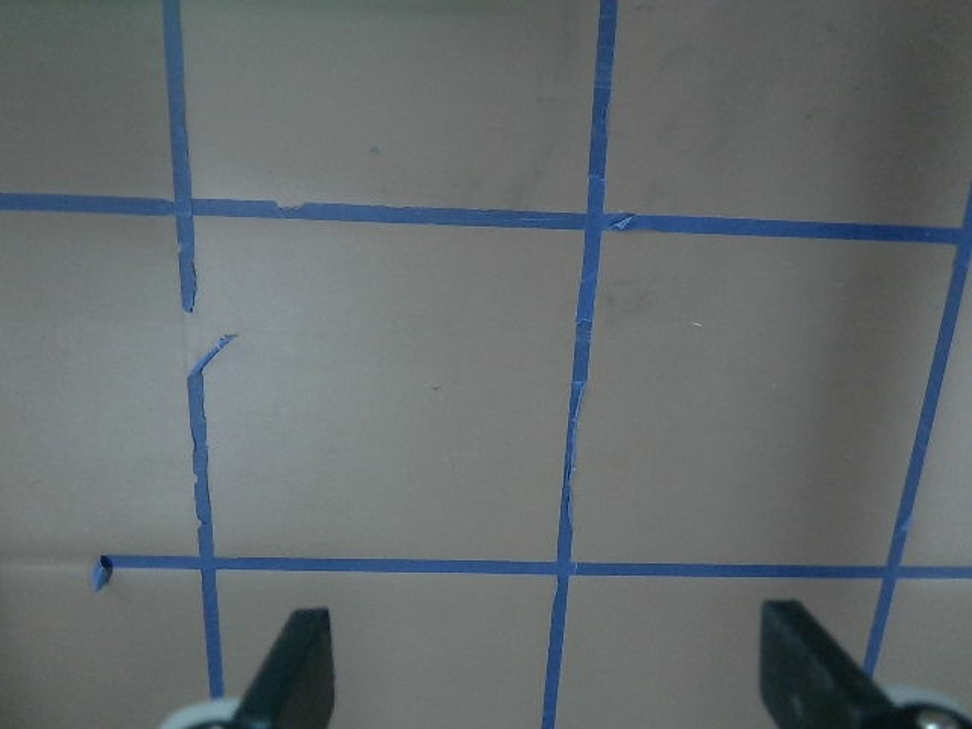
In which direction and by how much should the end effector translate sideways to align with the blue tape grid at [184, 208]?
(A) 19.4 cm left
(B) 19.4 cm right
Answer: A
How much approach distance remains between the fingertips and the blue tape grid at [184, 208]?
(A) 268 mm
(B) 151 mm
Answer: A
